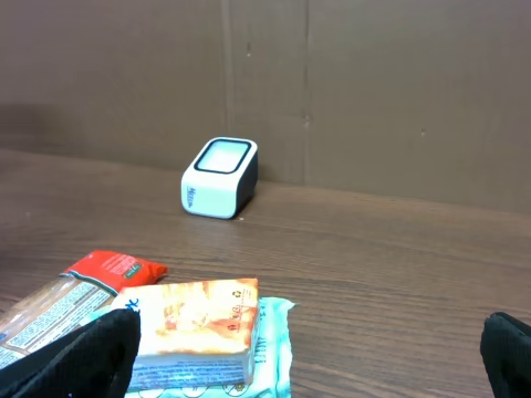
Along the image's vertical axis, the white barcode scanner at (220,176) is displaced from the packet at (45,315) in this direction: up.
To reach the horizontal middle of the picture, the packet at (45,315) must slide right.
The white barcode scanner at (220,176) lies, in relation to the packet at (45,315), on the right side of it in the image.
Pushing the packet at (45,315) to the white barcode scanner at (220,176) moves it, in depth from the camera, farther
